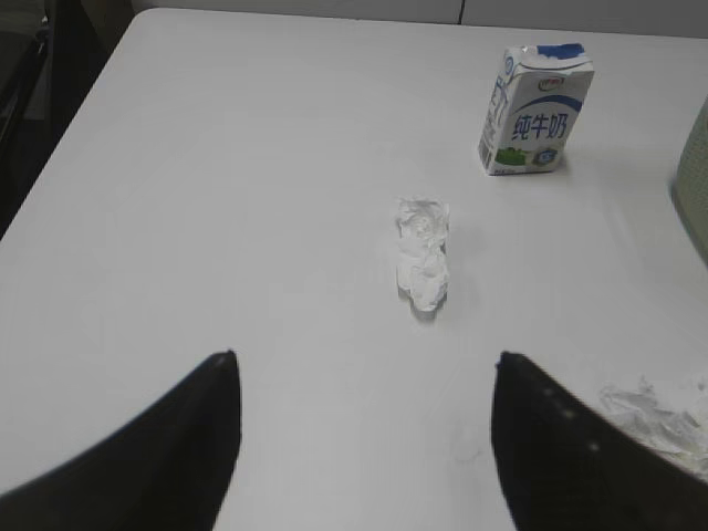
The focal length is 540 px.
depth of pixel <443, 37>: 25.8 inches
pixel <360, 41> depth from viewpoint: 25.2 inches
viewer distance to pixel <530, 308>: 16.3 inches
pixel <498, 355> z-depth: 15.2 inches
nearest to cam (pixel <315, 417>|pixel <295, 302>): pixel <315, 417>
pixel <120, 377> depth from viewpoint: 14.3 inches
